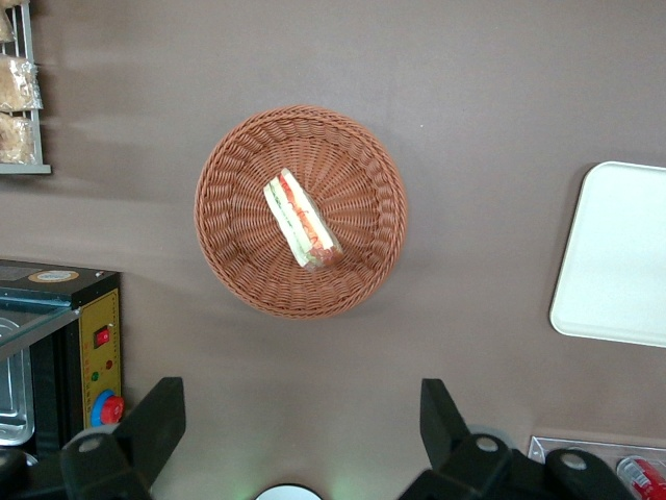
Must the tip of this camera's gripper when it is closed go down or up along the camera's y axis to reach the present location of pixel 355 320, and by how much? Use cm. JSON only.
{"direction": "down", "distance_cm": 5.1}

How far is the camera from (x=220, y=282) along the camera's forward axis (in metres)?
0.637

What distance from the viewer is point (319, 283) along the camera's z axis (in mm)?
612

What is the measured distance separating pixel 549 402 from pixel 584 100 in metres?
0.470

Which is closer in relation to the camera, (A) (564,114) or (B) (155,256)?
(A) (564,114)

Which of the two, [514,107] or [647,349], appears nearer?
[514,107]

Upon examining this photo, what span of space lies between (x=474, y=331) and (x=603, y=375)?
22.5 cm

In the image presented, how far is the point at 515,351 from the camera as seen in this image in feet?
2.116

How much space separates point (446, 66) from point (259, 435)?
0.656 metres

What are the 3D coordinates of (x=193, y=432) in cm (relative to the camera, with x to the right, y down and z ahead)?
(-24.8, 30.8, 69.8)

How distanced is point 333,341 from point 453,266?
0.731 ft

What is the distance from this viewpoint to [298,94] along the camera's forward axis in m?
0.572

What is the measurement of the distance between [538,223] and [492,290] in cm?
12.0

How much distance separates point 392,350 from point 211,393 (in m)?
0.313

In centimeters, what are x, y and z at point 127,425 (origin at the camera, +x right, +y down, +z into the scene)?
(-6.0, 4.9, 11.5)

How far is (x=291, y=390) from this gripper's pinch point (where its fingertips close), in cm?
54.2

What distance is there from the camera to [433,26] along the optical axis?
0.547 m

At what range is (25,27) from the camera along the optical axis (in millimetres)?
544

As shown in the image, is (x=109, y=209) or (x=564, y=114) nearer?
(x=564, y=114)

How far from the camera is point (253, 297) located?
58.6 centimetres

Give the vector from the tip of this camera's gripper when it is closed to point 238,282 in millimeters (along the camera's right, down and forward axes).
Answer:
(-129, -13, 425)

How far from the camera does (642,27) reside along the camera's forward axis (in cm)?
53.9

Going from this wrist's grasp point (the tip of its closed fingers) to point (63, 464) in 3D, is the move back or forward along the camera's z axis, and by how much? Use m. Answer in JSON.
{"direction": "back", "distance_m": 0.065}

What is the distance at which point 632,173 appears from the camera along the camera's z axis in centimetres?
57.7

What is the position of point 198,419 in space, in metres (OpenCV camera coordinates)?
(-0.237, 0.282, 0.692)
